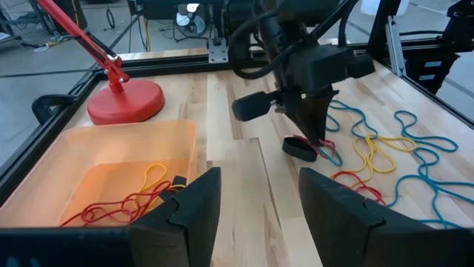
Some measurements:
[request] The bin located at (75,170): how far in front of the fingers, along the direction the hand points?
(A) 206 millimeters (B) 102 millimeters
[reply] A
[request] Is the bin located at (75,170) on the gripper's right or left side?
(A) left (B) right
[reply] A
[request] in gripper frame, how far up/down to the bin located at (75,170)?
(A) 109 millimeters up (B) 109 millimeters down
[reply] B
